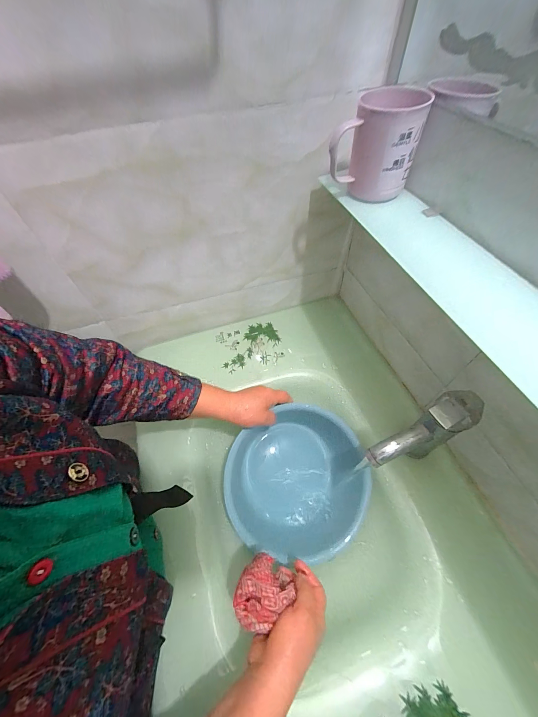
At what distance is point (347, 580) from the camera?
16.73 inches

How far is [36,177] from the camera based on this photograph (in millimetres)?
355

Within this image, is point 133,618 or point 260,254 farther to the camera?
point 260,254

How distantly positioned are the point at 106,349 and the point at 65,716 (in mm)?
292

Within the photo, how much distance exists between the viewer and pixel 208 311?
0.624 m

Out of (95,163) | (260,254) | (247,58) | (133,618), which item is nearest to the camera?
(133,618)

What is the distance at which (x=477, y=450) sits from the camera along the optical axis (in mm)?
408

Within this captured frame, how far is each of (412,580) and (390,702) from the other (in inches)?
5.11

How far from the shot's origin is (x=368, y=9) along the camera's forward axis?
352 mm

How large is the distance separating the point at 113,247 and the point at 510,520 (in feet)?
2.434

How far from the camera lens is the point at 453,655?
33.9 centimetres

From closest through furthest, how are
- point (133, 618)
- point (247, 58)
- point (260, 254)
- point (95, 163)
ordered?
point (133, 618), point (95, 163), point (247, 58), point (260, 254)

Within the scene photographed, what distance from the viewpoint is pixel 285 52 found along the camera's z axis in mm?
356

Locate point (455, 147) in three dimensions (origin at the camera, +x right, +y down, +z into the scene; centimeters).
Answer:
(22.9, -25.9, 33.3)

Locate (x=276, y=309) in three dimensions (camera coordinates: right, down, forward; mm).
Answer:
(18, -124, 689)

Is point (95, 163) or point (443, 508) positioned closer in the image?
point (95, 163)

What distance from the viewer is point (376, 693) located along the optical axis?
0.328 meters

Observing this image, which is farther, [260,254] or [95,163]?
[260,254]

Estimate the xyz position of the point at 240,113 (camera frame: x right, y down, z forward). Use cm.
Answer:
(-3.8, -32.8, 36.3)

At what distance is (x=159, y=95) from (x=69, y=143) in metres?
0.126

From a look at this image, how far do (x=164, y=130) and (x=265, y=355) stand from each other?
40.8 centimetres

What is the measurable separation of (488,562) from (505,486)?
117 millimetres

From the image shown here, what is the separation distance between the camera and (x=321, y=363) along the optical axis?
60.5cm
